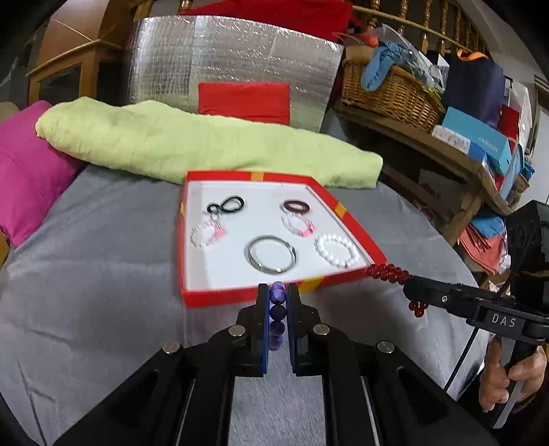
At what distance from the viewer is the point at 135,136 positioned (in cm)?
29.5

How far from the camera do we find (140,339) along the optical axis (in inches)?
5.89

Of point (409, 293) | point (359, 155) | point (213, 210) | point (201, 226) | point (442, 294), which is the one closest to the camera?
point (442, 294)

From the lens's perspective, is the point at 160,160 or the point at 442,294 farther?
the point at 160,160

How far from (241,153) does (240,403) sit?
42.0 centimetres

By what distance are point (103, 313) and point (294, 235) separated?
0.894 ft

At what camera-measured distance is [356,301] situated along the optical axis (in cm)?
23.9

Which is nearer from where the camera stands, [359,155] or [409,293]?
[409,293]

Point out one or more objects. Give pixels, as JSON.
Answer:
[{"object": "black hair tie", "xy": [228, 205]}, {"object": "metal bangle", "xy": [272, 254]}, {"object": "dark red bead bracelet", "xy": [388, 273]}, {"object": "maroon ring", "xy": [296, 207]}, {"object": "purple bead bracelet", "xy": [277, 316]}, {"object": "white bead bracelet", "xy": [337, 249]}]

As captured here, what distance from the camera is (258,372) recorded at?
6.7cm

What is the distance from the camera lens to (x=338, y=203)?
37.1cm

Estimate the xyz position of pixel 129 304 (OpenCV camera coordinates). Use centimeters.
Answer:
(-15.1, 7.3, 17.3)

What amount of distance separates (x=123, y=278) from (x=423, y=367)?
377mm

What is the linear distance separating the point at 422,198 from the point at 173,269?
0.926 meters

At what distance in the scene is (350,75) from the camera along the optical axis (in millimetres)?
646

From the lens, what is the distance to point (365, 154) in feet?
1.738

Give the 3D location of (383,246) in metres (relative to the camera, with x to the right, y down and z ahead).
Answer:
(0.202, 0.021, 0.353)

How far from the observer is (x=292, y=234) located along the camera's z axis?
1.024 feet
